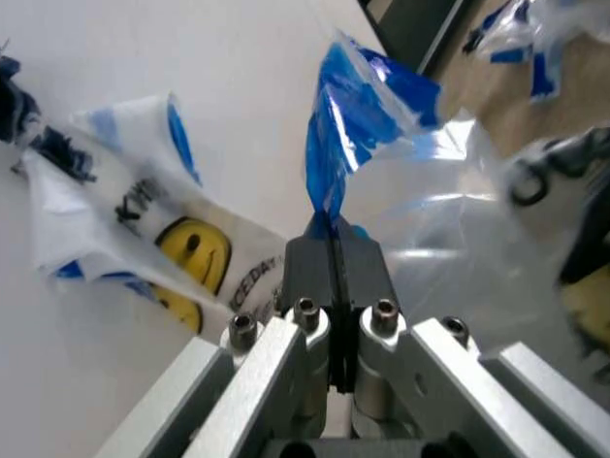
[request] At what distance from the camera does pixel x=106, y=126 appear? I need it in mm. Roughly is fine. Just the number.
[reply] 262
[request] What's the depth of pixel x=273, y=161 in this frame? I need it in mm. Roughly is fine. Just the number.
[reply] 458
[request] Let me check the distance from pixel x=9, y=190 to pixel x=273, y=161. I need it in mm. Roughly is fine. Just the number.
[reply] 290
